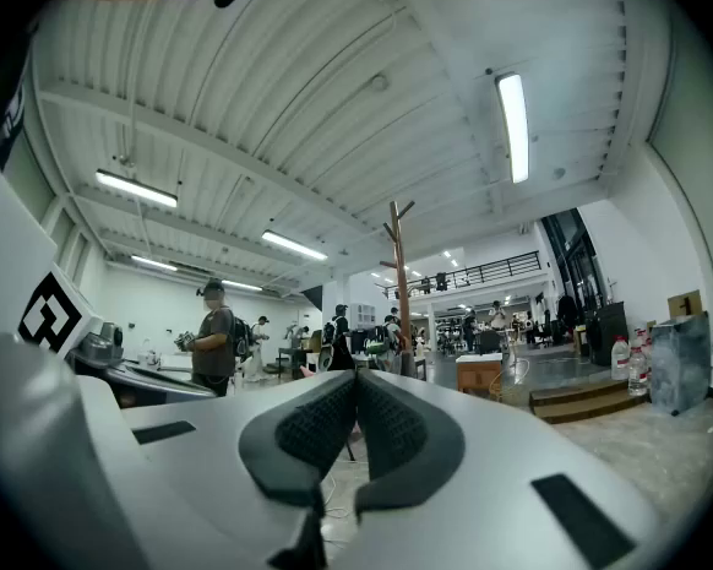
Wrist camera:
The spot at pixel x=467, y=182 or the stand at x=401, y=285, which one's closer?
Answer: The stand at x=401, y=285 is closer to the camera.
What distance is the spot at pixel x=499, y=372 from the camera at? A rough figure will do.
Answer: The camera is 2.1 meters from the spot at pixel x=499, y=372.
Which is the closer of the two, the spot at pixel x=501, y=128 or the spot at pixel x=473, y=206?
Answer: Looks like the spot at pixel x=501, y=128.
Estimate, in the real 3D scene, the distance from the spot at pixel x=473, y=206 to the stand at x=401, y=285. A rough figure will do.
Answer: Around 2.9 meters, point to point.
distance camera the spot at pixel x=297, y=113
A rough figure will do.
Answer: 1.3 meters from the camera.
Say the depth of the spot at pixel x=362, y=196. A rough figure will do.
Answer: Approximately 2.5 meters.
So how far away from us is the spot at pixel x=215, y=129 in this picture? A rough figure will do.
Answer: The spot at pixel x=215, y=129 sits about 1.3 meters away.
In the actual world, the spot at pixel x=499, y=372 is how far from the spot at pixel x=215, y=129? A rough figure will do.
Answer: They're about 4.5 meters apart.
